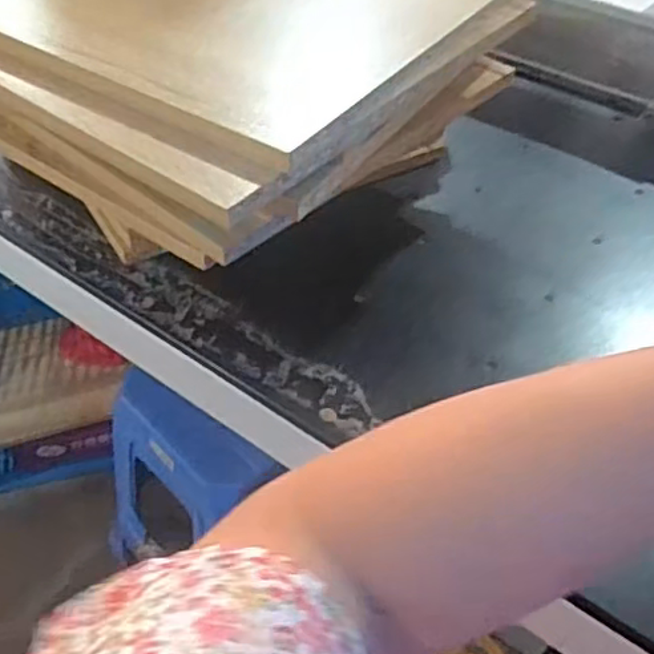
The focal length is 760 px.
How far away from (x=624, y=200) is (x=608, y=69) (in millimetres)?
180

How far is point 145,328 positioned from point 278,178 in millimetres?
237

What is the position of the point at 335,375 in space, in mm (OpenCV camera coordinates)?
(7, 40, 617)

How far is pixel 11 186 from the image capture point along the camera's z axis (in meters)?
0.794

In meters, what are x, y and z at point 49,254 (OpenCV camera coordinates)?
(-0.265, -0.069, 0.709)

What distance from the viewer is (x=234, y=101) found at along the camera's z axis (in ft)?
1.634

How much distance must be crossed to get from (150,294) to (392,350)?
0.222 metres

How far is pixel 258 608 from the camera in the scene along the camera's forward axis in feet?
0.652

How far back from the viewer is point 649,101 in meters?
0.917

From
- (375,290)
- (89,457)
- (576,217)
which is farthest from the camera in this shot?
(89,457)

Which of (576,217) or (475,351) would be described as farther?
(576,217)

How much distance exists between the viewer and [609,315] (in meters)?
0.680

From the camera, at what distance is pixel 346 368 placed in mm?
621

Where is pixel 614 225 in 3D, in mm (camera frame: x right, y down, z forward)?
(283, -99, 782)

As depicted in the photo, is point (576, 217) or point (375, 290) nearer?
point (375, 290)

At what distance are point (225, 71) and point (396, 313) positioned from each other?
0.254 metres

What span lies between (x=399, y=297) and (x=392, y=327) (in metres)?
0.038

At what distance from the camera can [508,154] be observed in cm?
85.6

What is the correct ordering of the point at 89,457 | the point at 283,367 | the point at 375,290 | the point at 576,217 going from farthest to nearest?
the point at 89,457 → the point at 576,217 → the point at 375,290 → the point at 283,367

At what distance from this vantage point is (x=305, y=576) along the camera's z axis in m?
0.214

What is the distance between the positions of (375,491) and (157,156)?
0.316 meters

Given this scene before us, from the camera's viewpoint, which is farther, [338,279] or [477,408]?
[338,279]

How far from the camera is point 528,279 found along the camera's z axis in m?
0.700
